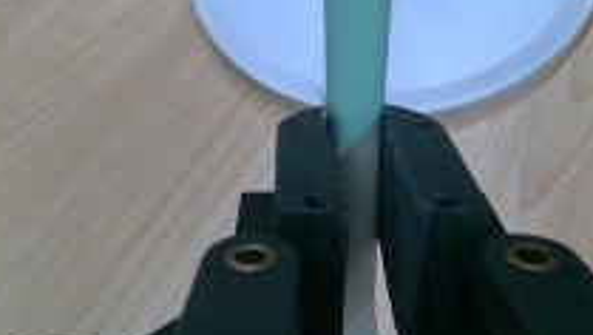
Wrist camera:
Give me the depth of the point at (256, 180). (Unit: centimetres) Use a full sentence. From the lens, the point at (256, 180) is about 27 cm away.
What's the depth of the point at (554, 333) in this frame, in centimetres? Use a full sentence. The estimated depth of the point at (554, 333) from the camera is 6 cm.
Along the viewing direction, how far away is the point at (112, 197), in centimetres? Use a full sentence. The camera sees the point at (112, 197) at a depth of 28 cm.
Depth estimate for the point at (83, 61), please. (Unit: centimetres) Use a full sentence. Along the camera's viewing axis, the point at (83, 61) is 31 cm out.
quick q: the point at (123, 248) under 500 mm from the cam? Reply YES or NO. YES
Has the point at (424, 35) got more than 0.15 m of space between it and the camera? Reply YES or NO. YES
